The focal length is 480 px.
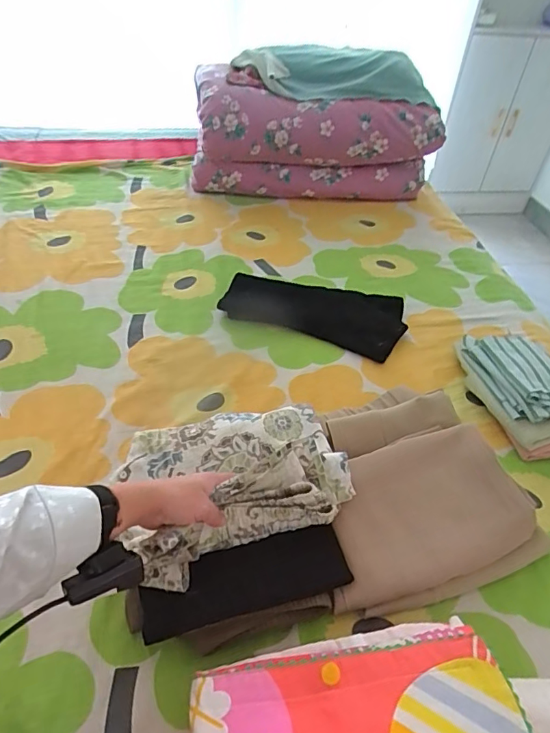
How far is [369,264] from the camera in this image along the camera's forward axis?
1.168m

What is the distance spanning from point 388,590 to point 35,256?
3.521 feet

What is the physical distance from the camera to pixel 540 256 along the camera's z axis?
91.17 inches

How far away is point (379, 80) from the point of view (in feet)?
3.919

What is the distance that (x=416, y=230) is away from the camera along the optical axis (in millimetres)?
1289

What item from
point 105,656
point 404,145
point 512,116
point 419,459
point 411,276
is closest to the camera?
point 105,656

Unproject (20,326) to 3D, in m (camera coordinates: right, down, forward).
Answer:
(-0.511, -0.080, 0.963)

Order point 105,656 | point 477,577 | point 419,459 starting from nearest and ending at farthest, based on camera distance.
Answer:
point 105,656 < point 477,577 < point 419,459

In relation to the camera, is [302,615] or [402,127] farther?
[402,127]

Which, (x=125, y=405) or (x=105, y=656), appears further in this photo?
(x=125, y=405)

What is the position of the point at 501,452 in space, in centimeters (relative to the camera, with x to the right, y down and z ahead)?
(37.2, 14.1, 78.6)

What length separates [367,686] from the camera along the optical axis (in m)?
0.469

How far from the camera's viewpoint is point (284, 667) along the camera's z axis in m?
0.485

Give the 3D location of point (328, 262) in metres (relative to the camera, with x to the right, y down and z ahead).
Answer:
(0.131, -0.254, 1.174)

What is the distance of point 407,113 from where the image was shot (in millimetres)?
1218

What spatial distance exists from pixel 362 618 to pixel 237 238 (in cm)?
93.7

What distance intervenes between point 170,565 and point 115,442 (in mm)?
290

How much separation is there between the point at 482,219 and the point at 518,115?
0.471 meters

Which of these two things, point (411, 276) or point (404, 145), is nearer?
point (411, 276)

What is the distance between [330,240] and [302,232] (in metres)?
0.076

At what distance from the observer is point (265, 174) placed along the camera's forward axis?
1.318 m

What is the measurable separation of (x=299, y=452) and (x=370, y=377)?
0.337 m

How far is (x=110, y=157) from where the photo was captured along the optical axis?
62.13 inches
